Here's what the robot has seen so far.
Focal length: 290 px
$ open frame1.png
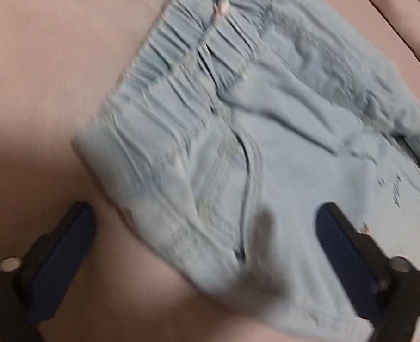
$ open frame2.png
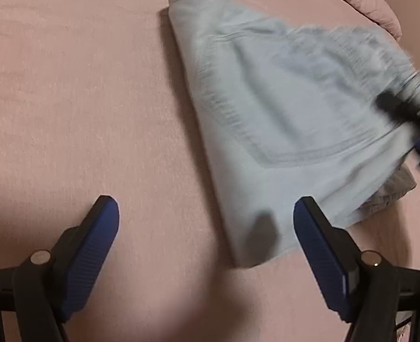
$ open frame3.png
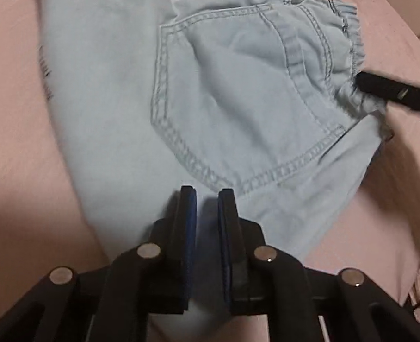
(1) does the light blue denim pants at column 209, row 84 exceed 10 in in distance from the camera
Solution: No.
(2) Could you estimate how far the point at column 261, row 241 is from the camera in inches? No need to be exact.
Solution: Approximately 3 in.
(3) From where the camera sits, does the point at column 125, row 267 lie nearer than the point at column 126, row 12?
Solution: Yes.
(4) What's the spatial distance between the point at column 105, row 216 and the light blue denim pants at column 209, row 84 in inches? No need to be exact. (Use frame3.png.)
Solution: Approximately 3 in.
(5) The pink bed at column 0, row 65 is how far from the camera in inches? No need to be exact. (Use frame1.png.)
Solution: Approximately 4 in.
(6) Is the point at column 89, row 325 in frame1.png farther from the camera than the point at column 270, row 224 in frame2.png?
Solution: No.
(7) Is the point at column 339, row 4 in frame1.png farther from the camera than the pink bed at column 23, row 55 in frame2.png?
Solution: Yes.
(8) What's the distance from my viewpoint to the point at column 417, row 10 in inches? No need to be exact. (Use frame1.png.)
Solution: Approximately 15 in.
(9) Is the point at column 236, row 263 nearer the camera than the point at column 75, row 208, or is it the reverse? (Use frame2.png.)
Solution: The point at column 75, row 208.
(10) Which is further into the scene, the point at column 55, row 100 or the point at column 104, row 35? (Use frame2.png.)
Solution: The point at column 104, row 35.
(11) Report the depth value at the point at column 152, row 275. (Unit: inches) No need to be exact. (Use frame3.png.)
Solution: Approximately 3 in.
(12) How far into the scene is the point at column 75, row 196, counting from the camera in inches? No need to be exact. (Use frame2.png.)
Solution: Approximately 5 in.
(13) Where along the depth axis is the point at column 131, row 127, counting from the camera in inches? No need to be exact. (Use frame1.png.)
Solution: Approximately 5 in.
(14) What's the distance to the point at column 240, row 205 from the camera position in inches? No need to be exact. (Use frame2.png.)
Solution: Approximately 6 in.
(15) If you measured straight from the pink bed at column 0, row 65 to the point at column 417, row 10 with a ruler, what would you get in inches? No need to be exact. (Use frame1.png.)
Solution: Approximately 25 in.
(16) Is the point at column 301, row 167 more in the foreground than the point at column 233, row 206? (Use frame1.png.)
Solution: No.
